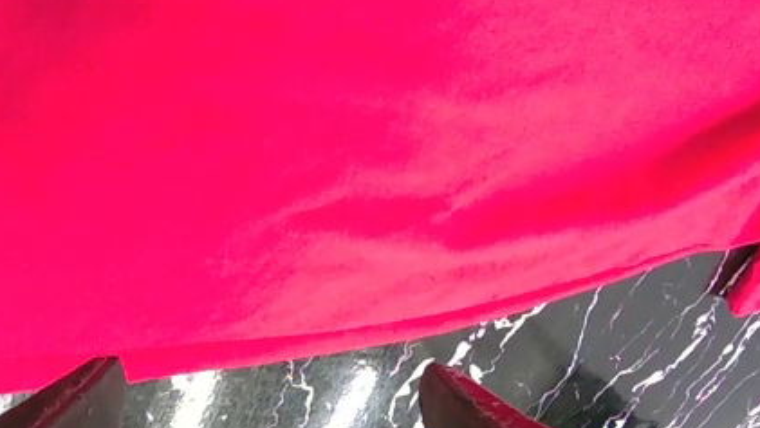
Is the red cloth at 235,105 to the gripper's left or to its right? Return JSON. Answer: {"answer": "left"}
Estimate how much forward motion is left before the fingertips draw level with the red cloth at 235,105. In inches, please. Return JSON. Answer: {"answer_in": 3.1}
